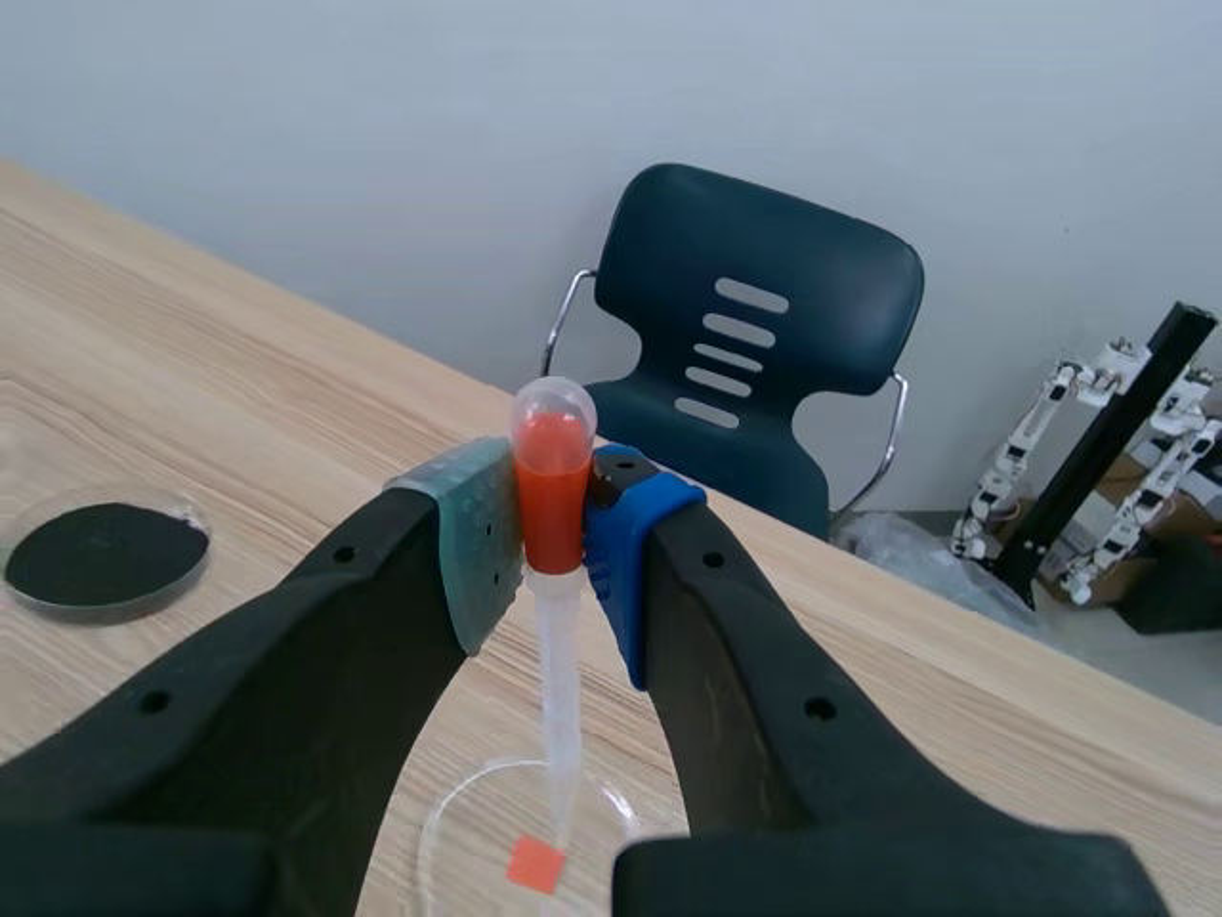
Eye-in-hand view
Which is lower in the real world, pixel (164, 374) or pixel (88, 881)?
Pixel (164, 374).

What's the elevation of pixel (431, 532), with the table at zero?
Around 9.7 inches.

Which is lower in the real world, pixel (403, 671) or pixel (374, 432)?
Pixel (374, 432).

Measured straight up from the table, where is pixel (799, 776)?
Around 10.3 inches.

